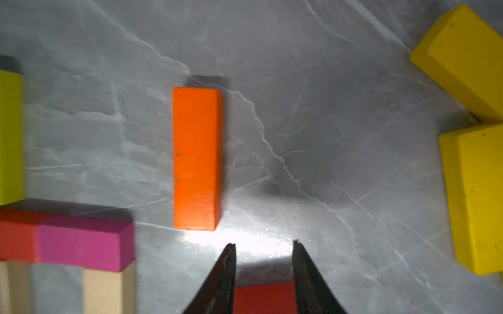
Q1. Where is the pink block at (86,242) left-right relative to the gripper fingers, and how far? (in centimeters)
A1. Left by 12.4cm.

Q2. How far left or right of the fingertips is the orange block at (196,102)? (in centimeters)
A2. Left by 4.0cm.

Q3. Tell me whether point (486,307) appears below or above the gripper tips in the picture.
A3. Below.

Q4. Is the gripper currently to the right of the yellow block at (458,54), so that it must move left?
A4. No.

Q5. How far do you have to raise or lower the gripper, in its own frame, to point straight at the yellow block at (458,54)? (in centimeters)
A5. Up by 9.1cm.

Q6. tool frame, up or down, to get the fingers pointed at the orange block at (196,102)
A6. Up.

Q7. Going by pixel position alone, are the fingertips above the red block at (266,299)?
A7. Yes.

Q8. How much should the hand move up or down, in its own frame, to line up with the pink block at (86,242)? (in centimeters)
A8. Down by 2.3cm.

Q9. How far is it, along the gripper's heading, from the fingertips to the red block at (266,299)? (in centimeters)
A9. ~0.9cm.

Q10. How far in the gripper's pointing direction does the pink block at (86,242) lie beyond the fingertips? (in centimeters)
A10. ~2.4cm.

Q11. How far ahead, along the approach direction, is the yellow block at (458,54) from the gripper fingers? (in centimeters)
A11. ~5.6cm.

